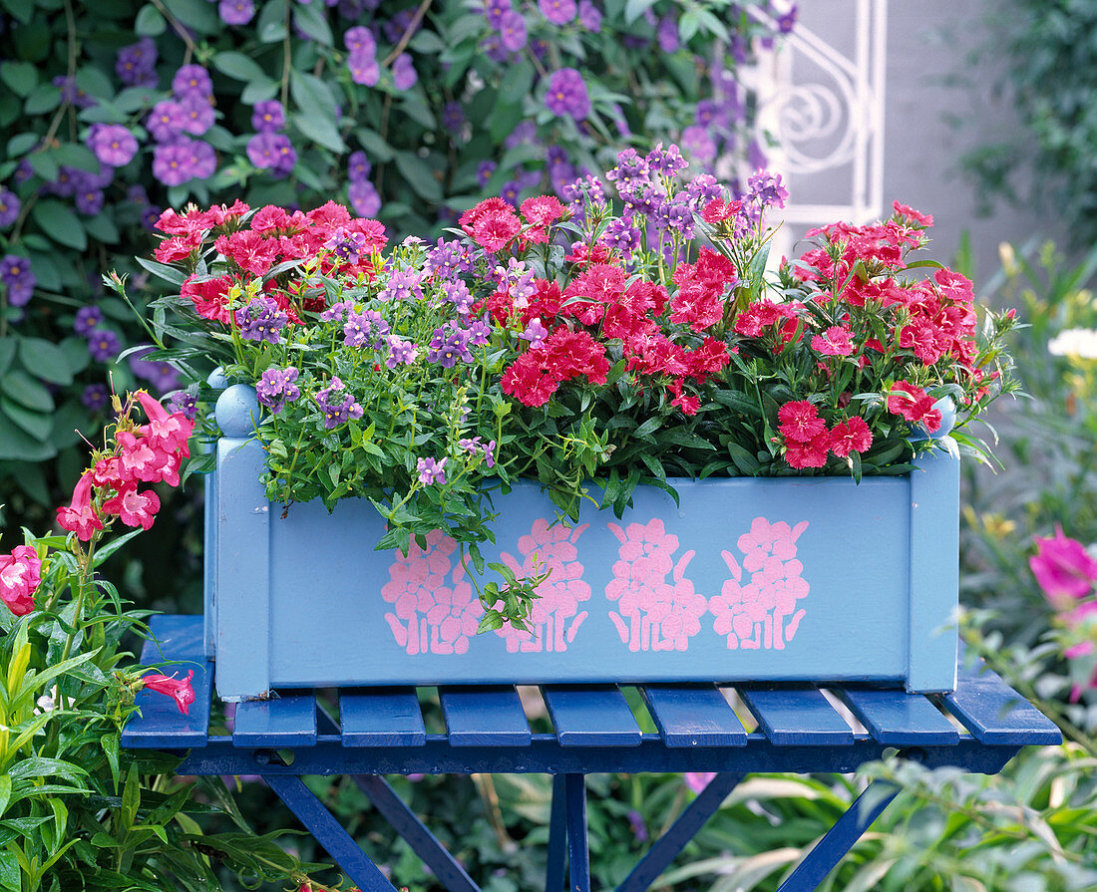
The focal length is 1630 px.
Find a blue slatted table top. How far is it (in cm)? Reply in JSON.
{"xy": [576, 715], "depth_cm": 124.3}
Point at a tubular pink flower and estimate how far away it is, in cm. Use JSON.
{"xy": [80, 512], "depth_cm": 125.4}
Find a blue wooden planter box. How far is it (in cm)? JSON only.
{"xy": [594, 591], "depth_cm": 128.9}
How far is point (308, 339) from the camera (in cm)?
124.3
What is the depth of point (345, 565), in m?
1.263
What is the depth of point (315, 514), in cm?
125.5
